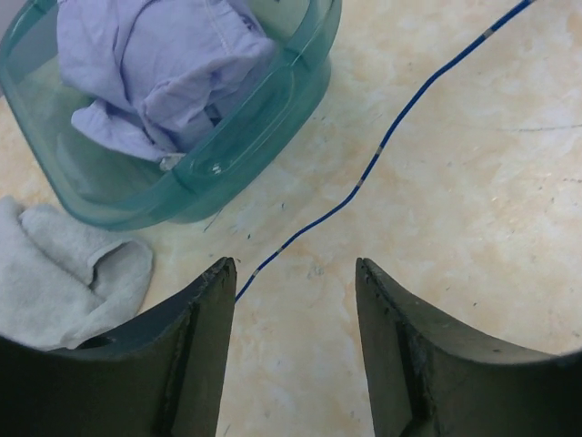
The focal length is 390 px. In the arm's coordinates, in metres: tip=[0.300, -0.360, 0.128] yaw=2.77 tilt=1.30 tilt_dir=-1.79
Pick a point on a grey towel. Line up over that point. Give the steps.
Grey towel: at (56, 277)
Where the gripper would land: (380, 311)
Error right in the image ≈ -0.255 m
Error up in the image ≈ 0.037 m
Image right, in the arm's axes = (cos(yaw), sin(yaw)) = (cos(2.77), sin(2.77)) = (-0.932, 0.363)
Image up, in the arm's axes = (-sin(yaw), cos(yaw)) = (-0.363, -0.932)
Move = error right * image right + error up * image up = -0.255 * (-0.932, 0.363) + 0.037 * (-0.363, -0.932) = (0.224, -0.127) m
New position = tip + move = (0.300, -0.360) + (0.224, -0.127) = (0.524, -0.487) m
Distance to move = sqrt(0.224^2 + (-0.127)^2) = 0.257 m
Lined up already (within 0.02 m)? 0.257 >= 0.02, so no
